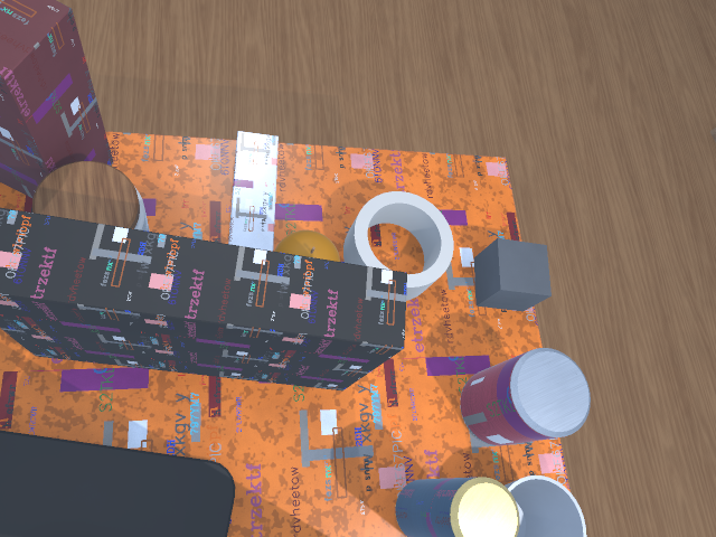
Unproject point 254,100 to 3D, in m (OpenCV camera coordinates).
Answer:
(-0.243, -0.395, 1.345)

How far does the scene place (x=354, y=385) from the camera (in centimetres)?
54.7

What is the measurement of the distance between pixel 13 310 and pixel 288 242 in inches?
9.14

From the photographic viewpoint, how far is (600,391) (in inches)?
51.26

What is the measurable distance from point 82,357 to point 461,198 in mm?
419

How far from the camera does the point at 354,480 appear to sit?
0.516 metres

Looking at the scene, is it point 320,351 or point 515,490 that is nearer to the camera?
point 320,351

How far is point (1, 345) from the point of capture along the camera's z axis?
19.05 inches

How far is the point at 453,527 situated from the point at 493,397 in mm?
132

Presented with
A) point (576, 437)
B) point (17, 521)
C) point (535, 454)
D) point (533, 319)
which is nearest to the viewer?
point (17, 521)

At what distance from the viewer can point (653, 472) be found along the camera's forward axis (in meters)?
1.264

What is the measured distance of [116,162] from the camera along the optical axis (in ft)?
1.856

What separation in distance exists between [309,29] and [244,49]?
185mm

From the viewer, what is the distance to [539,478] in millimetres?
481

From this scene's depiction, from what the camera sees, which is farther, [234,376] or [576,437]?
[576,437]

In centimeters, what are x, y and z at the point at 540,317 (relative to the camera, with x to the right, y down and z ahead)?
(42.5, 11.3, 133.1)

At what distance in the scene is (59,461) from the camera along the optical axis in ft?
1.496

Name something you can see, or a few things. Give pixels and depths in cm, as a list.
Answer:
- can (526, 398): 46.5 cm
- box (194, 304): 35.1 cm
